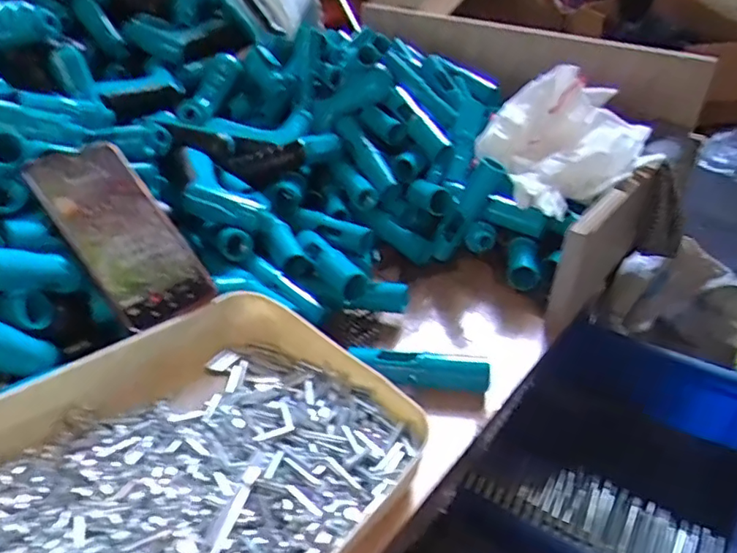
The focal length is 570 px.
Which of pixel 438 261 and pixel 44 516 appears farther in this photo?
pixel 438 261

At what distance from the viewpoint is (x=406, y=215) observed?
66.4cm

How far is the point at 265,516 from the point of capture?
1.099 ft

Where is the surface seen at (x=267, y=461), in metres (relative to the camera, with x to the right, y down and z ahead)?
(-0.065, 0.119, 0.368)

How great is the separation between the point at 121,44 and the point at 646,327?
904 millimetres

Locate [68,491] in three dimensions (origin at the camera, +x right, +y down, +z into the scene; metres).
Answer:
(-0.184, 0.132, 0.348)

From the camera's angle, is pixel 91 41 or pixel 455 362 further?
pixel 91 41

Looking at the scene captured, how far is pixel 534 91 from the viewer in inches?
25.47

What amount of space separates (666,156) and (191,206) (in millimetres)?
518

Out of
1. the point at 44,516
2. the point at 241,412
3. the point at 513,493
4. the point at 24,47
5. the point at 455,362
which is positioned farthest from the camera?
the point at 513,493

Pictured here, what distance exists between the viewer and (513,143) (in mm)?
639

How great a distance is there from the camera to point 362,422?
406 mm

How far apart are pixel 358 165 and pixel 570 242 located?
0.266m

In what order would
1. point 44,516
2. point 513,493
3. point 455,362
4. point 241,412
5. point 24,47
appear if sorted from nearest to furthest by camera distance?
point 44,516, point 241,412, point 455,362, point 24,47, point 513,493

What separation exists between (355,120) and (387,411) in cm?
40.0

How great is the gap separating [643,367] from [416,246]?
35.5cm

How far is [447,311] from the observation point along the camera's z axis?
62.6cm

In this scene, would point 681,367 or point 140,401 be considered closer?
point 140,401

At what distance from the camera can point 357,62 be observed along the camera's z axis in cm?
69.9

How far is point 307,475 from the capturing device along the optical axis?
1.182ft

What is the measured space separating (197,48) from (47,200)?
0.370 meters

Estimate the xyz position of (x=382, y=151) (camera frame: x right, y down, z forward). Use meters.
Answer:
(0.017, -0.151, 0.686)

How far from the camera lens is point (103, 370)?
40.4cm
